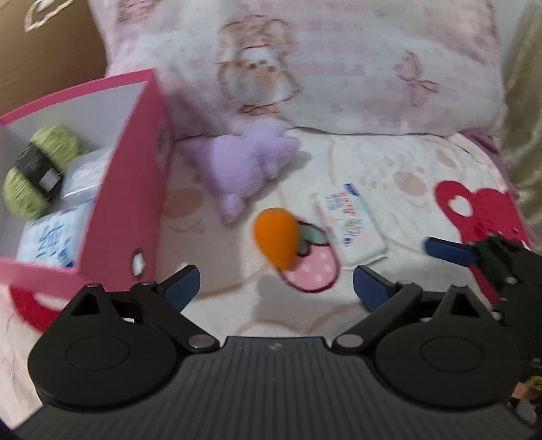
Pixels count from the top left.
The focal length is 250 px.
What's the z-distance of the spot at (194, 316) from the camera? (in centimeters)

Roughly 19.2 centimeters from the viewpoint.

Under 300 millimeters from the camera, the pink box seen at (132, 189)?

Yep

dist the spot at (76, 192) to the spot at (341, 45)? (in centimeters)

My estimate is 34.7 centimeters.

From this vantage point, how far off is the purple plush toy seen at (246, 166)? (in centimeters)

About 23.5 centimeters.

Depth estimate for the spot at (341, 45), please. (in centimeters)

It's roughly 24.9 centimeters from the lens.

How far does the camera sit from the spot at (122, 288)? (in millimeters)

I'd say 146 millimeters.

